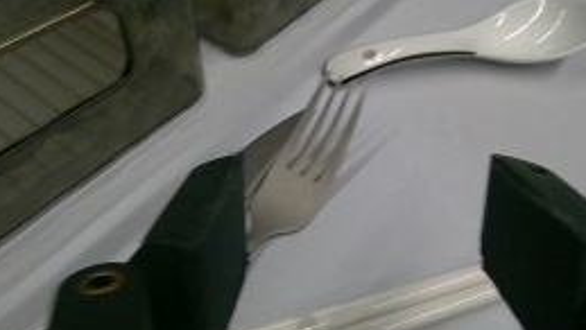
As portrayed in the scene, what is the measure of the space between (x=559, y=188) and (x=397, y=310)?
3.46 inches

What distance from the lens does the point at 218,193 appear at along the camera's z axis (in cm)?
8.7

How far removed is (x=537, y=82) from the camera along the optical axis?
0.226 m

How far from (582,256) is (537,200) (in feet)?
0.045

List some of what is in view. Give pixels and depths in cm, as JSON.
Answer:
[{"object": "chopsticks", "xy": [388, 315], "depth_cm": 15.5}, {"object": "spoon", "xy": [476, 39], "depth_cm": 22.7}, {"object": "fork", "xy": [302, 179], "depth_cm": 18.7}]

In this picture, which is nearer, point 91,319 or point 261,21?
point 91,319

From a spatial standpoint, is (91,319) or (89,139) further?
(89,139)

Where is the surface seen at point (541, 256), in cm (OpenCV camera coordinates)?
(4.0, 1.5, 7.6)

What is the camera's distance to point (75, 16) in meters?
0.143

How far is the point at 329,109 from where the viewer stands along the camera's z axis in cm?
21.1

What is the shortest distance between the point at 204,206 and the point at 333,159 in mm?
116

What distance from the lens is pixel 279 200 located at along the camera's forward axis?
181mm

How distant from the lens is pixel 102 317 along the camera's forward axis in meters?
0.062

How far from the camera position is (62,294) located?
0.066 m

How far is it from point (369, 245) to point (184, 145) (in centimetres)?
8.2

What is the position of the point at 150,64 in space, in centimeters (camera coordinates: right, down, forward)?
(-5.0, -3.6, 17.8)

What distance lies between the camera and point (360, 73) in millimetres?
215

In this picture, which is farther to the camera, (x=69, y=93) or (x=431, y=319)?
(x=69, y=93)
